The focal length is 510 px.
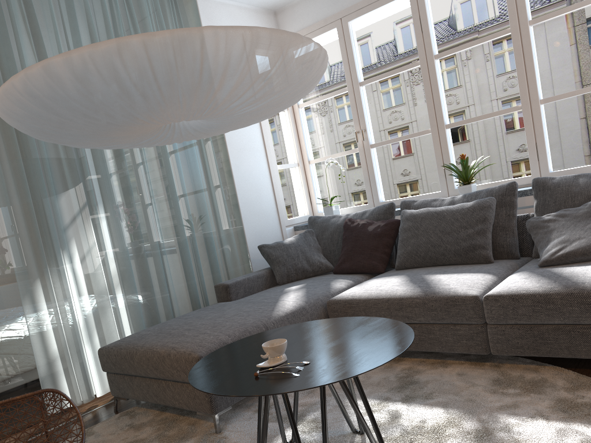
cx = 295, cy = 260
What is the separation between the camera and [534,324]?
2363mm

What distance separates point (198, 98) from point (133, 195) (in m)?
1.72

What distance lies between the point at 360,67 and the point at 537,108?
3737cm

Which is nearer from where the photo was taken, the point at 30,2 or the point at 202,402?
the point at 202,402

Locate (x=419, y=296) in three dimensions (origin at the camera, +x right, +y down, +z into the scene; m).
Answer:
(0.66, 0.20, 2.71)

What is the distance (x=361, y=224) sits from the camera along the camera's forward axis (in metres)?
3.76

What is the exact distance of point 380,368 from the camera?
2.87 m

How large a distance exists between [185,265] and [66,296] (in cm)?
91

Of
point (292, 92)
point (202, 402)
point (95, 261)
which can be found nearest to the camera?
point (292, 92)

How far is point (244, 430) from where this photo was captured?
240cm

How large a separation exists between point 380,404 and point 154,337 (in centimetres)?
129

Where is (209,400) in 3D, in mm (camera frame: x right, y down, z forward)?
(-408, 668, 2430)

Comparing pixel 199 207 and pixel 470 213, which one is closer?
pixel 470 213

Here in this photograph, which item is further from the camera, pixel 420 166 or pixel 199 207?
pixel 420 166

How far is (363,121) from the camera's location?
14.4 ft

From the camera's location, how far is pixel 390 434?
210 centimetres

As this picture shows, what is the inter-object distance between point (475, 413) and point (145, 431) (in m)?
1.63

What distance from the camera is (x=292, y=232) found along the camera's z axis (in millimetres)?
4708

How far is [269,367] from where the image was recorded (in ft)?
5.82

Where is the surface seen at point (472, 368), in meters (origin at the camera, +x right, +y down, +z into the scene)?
(0.91, 0.56, 2.61)

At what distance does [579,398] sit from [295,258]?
7.25 ft

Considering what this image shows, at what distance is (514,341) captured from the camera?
2.41 m

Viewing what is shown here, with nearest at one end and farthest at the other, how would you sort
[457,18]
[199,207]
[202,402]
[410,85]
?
[202,402], [199,207], [457,18], [410,85]
